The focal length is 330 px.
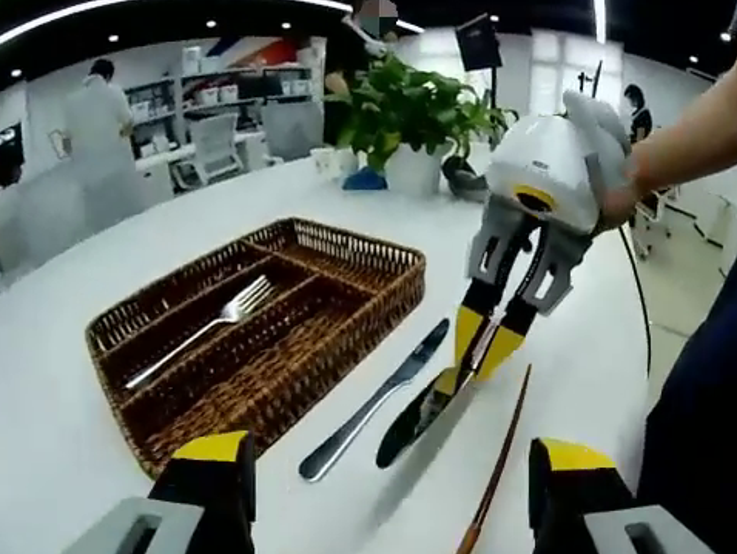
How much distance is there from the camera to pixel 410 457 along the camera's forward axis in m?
0.211

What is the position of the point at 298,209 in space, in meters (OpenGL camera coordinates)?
(-0.154, 0.147, -0.689)

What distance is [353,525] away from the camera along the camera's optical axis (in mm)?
166

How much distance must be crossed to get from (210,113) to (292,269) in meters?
4.357

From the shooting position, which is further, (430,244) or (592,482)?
(430,244)

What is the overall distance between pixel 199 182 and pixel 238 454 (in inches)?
108.35

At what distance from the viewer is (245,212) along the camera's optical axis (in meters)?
0.693

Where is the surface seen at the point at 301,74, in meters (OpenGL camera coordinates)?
(-1.103, 3.124, -4.292)

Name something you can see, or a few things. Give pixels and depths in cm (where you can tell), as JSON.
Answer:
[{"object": "potted plant", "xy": [417, 121], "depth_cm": 60.6}, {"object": "thin brown chopstick", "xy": [486, 486], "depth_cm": 18.3}, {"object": "white table", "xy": [54, 414]}, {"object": "fork", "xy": [201, 329], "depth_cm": 31.9}, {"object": "serrated knife", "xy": [412, 422]}, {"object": "wicker cutlery basket", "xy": [347, 321]}]

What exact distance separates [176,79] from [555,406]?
469.0 centimetres

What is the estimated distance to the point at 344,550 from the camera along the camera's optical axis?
150 millimetres

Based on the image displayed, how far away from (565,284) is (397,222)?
1.406 feet

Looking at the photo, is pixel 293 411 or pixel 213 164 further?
pixel 213 164

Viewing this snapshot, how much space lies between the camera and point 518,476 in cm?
18.5

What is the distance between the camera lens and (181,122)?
3346 mm

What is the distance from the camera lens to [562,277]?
0.193 m

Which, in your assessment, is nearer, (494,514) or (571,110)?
(571,110)

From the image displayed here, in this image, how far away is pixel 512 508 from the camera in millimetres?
164
